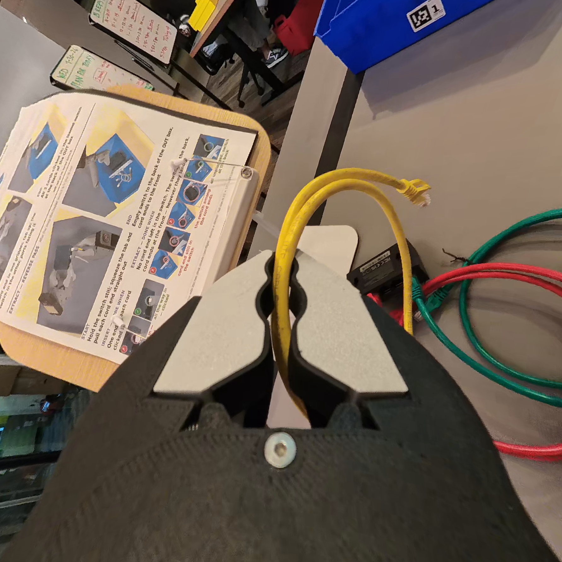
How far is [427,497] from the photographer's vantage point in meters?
0.044

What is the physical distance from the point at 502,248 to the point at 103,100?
46.1cm

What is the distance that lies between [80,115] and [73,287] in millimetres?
207

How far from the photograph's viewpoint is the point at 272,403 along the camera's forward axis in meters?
0.391

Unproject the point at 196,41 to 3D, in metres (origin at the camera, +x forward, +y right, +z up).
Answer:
(1.988, -0.673, 1.926)

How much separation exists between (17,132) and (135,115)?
0.249 metres

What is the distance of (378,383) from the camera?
0.065m

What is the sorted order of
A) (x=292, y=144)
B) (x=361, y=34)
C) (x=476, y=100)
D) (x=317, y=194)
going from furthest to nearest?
(x=292, y=144)
(x=361, y=34)
(x=476, y=100)
(x=317, y=194)

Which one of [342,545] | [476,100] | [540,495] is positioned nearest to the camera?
[342,545]

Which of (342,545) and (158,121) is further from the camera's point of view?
(158,121)

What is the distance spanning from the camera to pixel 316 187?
0.435ft

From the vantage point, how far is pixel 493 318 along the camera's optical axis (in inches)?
8.97

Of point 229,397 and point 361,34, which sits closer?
point 229,397

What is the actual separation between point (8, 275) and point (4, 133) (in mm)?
4366

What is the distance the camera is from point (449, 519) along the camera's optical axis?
4.2 centimetres

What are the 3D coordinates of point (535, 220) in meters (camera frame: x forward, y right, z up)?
(0.209, 0.213, 0.051)

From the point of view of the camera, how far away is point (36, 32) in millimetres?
3031

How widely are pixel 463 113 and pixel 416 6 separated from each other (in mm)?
170

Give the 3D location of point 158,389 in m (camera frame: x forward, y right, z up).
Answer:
(0.065, -0.030, -0.027)

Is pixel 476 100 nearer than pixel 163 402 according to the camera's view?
No

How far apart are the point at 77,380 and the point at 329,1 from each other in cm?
64.6

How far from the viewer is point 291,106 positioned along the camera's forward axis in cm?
206.6

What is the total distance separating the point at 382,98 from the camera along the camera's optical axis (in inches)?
15.35
